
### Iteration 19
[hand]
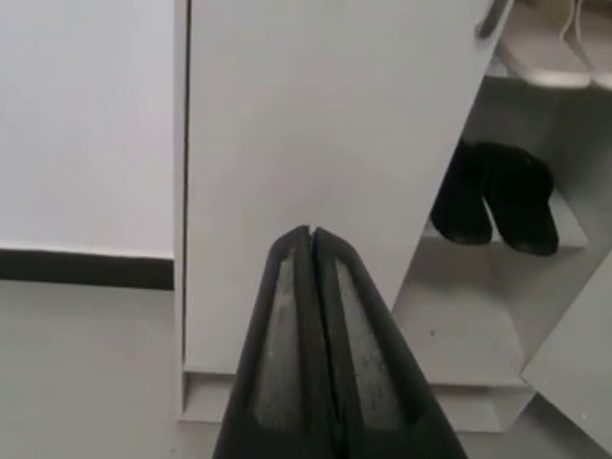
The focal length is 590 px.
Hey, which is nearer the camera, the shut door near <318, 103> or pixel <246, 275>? The shut door near <318, 103>
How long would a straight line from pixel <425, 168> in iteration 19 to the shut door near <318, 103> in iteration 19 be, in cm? 12.3 centimeters
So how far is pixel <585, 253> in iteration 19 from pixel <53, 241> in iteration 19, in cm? 75.7 centimeters

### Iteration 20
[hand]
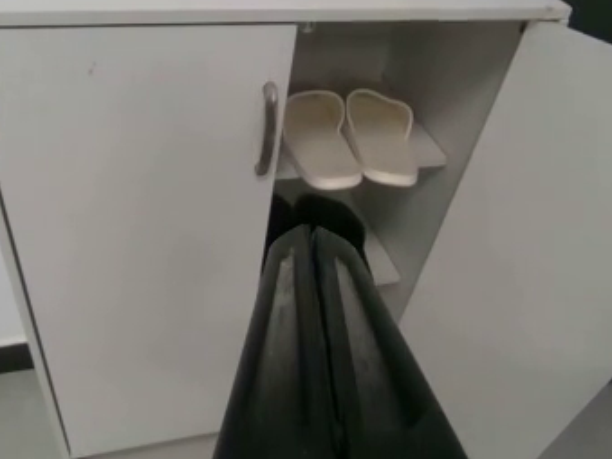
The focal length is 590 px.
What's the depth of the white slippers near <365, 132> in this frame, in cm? 68.7 centimeters
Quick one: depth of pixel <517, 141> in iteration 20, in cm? 61.1 centimeters

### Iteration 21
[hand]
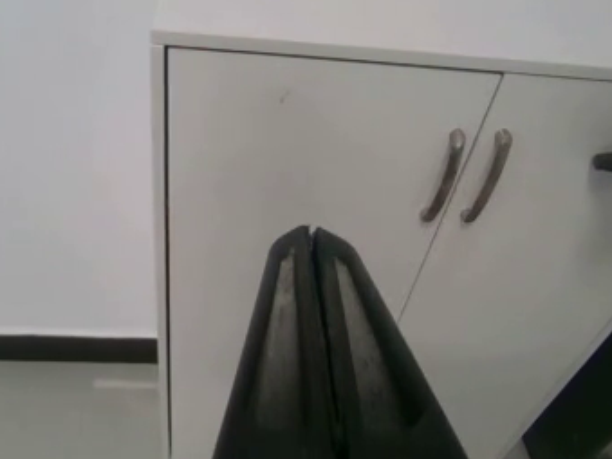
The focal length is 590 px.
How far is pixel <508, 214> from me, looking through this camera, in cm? 53.0 centimeters
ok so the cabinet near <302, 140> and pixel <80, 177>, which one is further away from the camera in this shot Pixel <80, 177>

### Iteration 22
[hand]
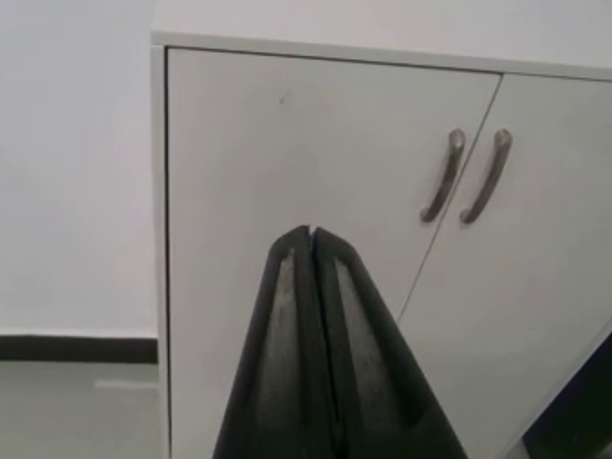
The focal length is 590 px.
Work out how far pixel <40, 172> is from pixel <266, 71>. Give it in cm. 48.4 centimeters
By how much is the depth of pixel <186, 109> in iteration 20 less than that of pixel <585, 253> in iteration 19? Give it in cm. 25.7 centimeters
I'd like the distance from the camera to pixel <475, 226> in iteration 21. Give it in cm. 53.6 centimeters
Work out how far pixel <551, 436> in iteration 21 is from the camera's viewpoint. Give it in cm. 97.7 centimeters
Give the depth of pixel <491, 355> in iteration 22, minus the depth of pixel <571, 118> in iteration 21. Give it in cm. 20.7 centimeters
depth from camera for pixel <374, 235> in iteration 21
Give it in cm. 52.5 centimeters
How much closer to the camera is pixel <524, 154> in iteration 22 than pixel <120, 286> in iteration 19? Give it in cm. 48.0 centimeters
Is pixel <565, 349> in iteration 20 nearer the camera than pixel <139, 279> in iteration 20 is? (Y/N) N
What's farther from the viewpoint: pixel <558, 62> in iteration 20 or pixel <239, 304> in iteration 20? Pixel <239, 304> in iteration 20
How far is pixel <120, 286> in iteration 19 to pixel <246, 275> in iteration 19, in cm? 43.7 centimeters
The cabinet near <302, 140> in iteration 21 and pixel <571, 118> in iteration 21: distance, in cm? 20.8 centimeters
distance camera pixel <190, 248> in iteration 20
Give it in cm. 56.8 centimeters
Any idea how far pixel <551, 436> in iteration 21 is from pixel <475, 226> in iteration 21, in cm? 61.3 centimeters
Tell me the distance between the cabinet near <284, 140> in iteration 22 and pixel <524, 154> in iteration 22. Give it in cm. 19.6 centimeters
